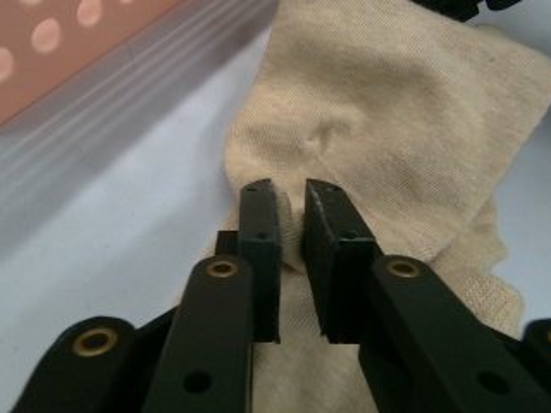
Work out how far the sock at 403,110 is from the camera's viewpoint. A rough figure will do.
4 inches.
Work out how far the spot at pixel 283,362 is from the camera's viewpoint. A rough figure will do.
4 inches.
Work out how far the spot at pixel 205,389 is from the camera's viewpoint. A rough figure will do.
2 inches.
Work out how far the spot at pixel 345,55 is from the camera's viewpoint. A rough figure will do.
4 inches.
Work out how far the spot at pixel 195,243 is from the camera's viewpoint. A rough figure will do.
4 inches.
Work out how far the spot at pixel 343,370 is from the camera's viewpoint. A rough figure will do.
4 inches.
